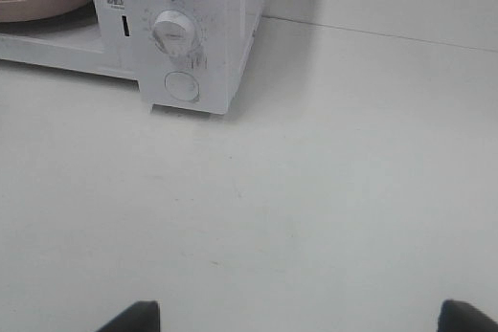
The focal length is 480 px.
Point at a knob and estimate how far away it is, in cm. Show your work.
Location: (174, 29)
Edges: (153, 33), (195, 33)
Size in the image = 195 - 153 = 42 px
True size ≈ 3.7 cm
Distance = focal length × true size / size in the image = 480 × 3.7 / 42 = 42.3 cm
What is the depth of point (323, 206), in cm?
47.0
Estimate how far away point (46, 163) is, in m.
0.470
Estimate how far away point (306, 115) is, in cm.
55.7
